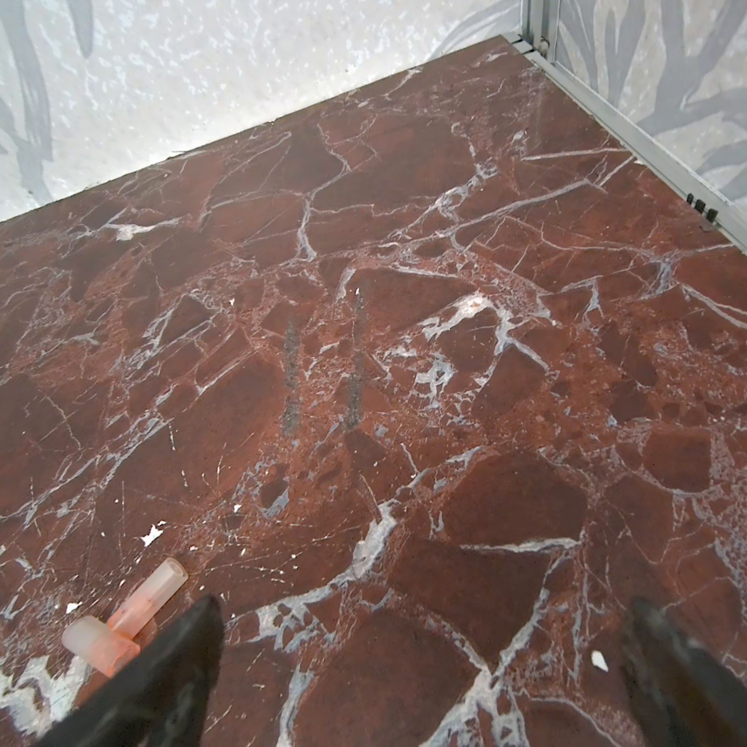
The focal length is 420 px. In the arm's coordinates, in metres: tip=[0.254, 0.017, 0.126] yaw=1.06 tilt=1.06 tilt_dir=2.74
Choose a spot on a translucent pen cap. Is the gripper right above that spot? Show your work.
Translucent pen cap: pixel (168, 577)
Going straight down, the gripper lands at: (462, 644)
Gap right in the picture: about -0.151 m
Gap up in the picture: about 0.031 m
Picture right, in the arm's axes = (cos(yaw), sin(yaw)) = (cos(1.06), sin(1.06)) = (0.489, 0.872)
Picture up, in the arm's axes = (-sin(yaw), cos(yaw)) = (-0.872, 0.489)
Move = gap right * picture right + gap up * picture up = -0.151 * (0.489, 0.872) + 0.031 * (-0.872, 0.489) = (-0.101, -0.117) m
Target = tip + move = (0.254, 0.017) + (-0.101, -0.117) = (0.153, -0.100) m
Length of the move = sqrt((-0.101)^2 + (-0.117)^2) = 0.155 m
Lined up (within 0.02 m)? 0.155 >= 0.02, so no
